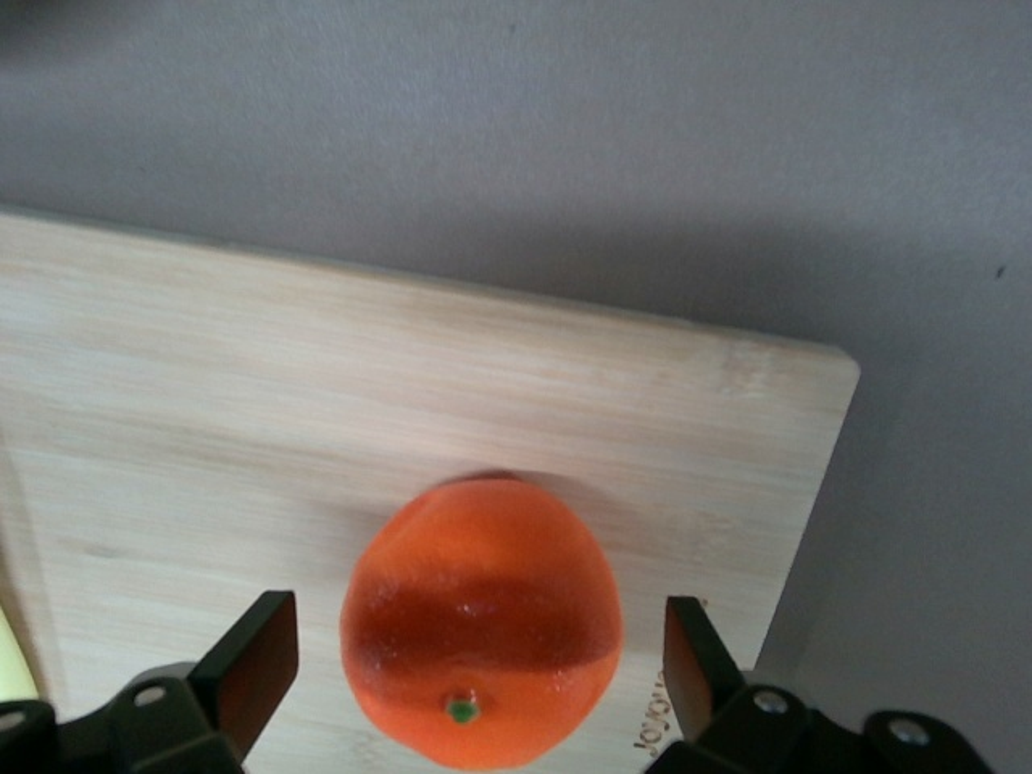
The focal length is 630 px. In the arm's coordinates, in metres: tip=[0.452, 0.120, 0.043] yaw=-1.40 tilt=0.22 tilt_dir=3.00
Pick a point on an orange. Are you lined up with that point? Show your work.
Orange: at (481, 621)
Spot straight below the gripper: (481, 630)
Gap right in the picture ≈ 0.002 m
Gap up in the picture ≈ 0.014 m
Picture right, in the arm's axes = (cos(yaw), sin(yaw)) = (cos(-1.40), sin(-1.40)) = (0.170, -0.985)
Picture up, in the arm's axes = (-sin(yaw), cos(yaw)) = (0.985, 0.170)
Move = gap right · picture right + gap up · picture up = 0.002 · (0.170, -0.985) + 0.014 · (0.985, 0.170) = (0.014, 0.000) m
Goal = tip + move = (0.452, 0.120) + (0.014, 0.000) = (0.466, 0.120) m
Length of the move = √(0.014² + 0.000²) = 0.014 m
Lined up (within 0.02 m)? 0.014 < 0.02, so yes
